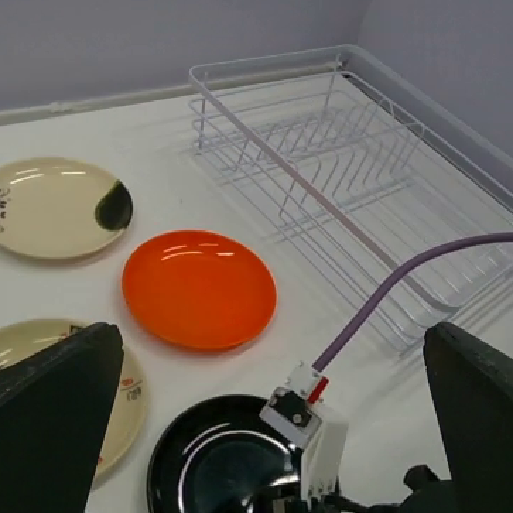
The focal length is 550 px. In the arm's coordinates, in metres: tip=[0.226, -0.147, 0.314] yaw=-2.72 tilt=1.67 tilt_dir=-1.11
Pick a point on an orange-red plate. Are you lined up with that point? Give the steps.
Orange-red plate: pixel (197, 287)
Going straight down, the gripper lands: below the picture
Gap right in the picture ≈ -0.008 m
Gap up in the picture ≈ 0.280 m
Picture right, in the arm's axes = (cos(yaw), sin(yaw)) = (cos(-2.72), sin(-2.72)) = (-0.912, -0.409)
Picture up, in the arm's axes = (-sin(yaw), cos(yaw)) = (0.409, -0.912)
Move = gap right * picture right + gap up * picture up = -0.008 * (-0.912, -0.409) + 0.280 * (0.409, -0.912) = (0.122, -0.252) m
Target = tip + move = (0.226, -0.147) + (0.122, -0.252) = (0.348, -0.399) m
Length of the move = sqrt(0.122^2 + (-0.252)^2) = 0.280 m
Lined up (within 0.02 m)? 0.280 >= 0.02, so no
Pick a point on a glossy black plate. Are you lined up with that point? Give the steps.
Glossy black plate: pixel (219, 452)
Going straight down, the gripper lands: below the picture
Gap right in the picture ≈ 0.031 m
Gap up in the picture ≈ 0.111 m
Picture right, in the arm's axes = (cos(yaw), sin(yaw)) = (cos(-2.72), sin(-2.72)) = (-0.912, -0.409)
Picture up, in the arm's axes = (-sin(yaw), cos(yaw)) = (0.409, -0.912)
Move = gap right * picture right + gap up * picture up = 0.031 * (-0.912, -0.409) + 0.111 * (0.409, -0.912) = (0.017, -0.114) m
Target = tip + move = (0.226, -0.147) + (0.017, -0.114) = (0.243, -0.261) m
Length of the move = sqrt(0.017^2 + (-0.114)^2) = 0.115 m
Lined up (within 0.02 m)? 0.115 >= 0.02, so no
